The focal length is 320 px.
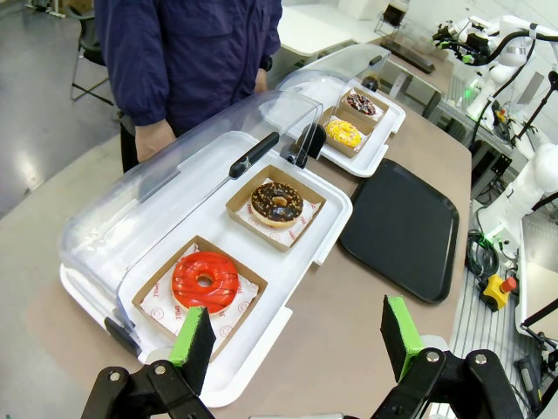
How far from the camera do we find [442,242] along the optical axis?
0.651 metres

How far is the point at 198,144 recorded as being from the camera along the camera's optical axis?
40.4 cm

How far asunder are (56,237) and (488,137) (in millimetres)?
2368

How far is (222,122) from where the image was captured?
444mm

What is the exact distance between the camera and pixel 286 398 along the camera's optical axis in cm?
37.5

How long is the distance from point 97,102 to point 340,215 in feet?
6.826

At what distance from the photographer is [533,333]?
0.602m

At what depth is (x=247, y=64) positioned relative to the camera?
0.615 m

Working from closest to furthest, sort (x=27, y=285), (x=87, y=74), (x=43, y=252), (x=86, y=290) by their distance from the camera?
(x=86, y=290) → (x=27, y=285) → (x=43, y=252) → (x=87, y=74)

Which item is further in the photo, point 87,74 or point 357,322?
point 87,74

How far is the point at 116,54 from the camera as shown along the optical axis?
0.436 metres

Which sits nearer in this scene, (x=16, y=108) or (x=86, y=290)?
(x=86, y=290)

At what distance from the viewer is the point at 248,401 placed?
36.1 centimetres

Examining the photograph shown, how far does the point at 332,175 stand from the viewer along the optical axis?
0.681 meters

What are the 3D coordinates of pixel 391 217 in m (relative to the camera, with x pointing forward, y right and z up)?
(0.650, 0.241, -0.008)

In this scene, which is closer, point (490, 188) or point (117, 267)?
point (117, 267)

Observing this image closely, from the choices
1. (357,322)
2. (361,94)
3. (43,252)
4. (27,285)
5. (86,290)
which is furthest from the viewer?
(43,252)

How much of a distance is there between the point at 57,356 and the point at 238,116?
17.20 inches

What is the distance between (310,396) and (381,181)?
20.06 inches

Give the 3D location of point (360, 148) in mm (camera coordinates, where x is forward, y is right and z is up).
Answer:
(758, 203, 162)

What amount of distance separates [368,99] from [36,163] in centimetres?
179.0

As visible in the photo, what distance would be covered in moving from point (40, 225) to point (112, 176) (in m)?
0.486

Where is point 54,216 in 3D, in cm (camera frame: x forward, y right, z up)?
(131.5, -113.0, -0.9)
